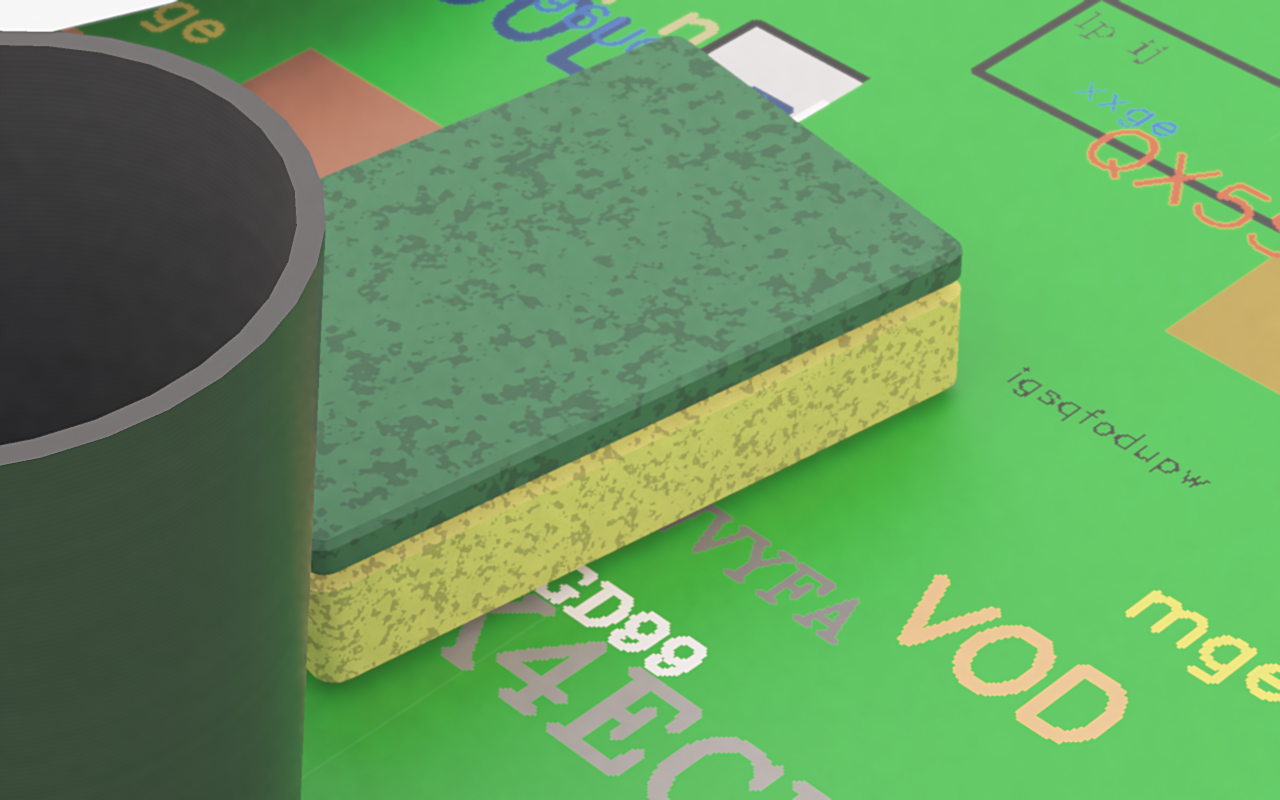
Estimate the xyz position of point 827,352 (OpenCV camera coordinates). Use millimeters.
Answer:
(26, -7, 490)

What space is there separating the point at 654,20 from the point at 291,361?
23.9 centimetres

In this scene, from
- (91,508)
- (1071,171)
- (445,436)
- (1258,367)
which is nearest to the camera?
(91,508)

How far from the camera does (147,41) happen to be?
23.16 inches

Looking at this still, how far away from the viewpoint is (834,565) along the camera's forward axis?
1.588 ft

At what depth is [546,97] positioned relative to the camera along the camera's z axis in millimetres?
527

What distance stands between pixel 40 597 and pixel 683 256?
163mm

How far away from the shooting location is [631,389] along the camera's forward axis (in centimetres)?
47.3

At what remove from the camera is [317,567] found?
452 millimetres

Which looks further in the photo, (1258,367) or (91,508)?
(1258,367)

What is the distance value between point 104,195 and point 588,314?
3.90 inches

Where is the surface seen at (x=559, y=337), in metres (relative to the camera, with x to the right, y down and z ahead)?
(-0.011, -0.008, 0.482)

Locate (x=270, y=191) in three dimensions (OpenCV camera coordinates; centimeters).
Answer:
(-4.0, -2.2, 38.3)

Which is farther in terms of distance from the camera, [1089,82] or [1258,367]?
[1089,82]

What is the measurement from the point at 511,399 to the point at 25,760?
119mm

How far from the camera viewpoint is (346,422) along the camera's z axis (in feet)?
1.538

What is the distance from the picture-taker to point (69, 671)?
361mm

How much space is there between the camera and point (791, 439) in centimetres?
49.5

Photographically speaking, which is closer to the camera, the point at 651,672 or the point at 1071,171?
the point at 651,672

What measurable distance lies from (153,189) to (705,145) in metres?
0.134

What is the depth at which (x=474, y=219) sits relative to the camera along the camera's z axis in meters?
0.504

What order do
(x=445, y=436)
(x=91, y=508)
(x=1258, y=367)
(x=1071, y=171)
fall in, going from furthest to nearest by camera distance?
(x=1071, y=171) > (x=1258, y=367) > (x=445, y=436) > (x=91, y=508)

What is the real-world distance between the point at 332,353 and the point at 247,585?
11.1 centimetres
